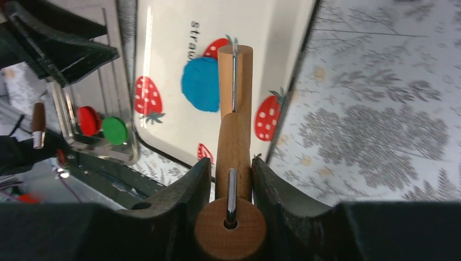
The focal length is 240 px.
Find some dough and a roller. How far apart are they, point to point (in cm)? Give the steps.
Dough: pixel (200, 84), depth ≈ 35.9 cm
Roller: pixel (235, 81), depth ≈ 19.9 cm
Gap across the image ≈ 6.0 cm
Depth gap = 35.9 − 19.9 = 16.0 cm
Distance = √(gap across the image² + depth gap²) = √(6.0² + 16.0²) = 17.1 cm
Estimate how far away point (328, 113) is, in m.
0.294
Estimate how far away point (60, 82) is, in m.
0.298
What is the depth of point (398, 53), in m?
0.244
